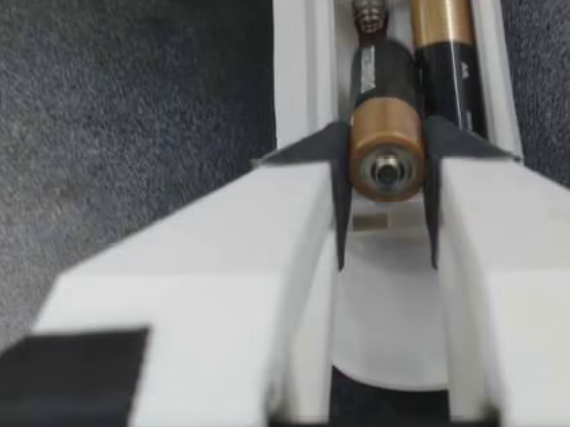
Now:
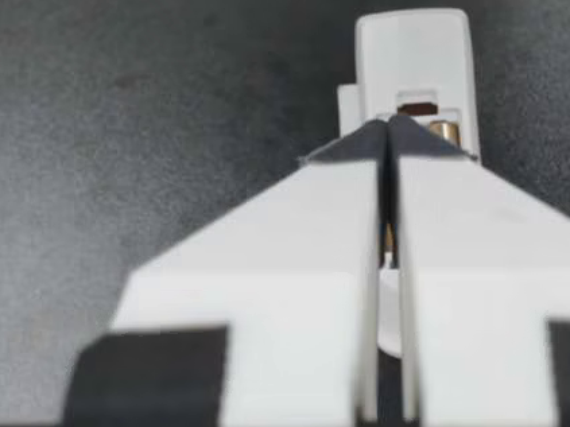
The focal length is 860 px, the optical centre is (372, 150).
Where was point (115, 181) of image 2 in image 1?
out of view
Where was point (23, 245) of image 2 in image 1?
out of view
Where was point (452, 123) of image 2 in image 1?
out of view
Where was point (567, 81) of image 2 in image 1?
out of view
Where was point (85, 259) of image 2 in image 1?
out of view
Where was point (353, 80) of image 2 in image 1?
out of view
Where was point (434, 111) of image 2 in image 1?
out of view
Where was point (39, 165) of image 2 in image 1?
out of view
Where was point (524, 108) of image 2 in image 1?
out of view
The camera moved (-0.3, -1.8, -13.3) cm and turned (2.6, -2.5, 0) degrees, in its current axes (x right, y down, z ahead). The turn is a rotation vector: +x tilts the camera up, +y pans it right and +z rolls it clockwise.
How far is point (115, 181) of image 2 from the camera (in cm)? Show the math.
In image 1: out of view, so can't triangulate
Depth by eye ≈ 35.0 cm
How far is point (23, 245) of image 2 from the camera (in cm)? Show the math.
In image 1: out of view, so can't triangulate
Depth by eye ≈ 34.0 cm
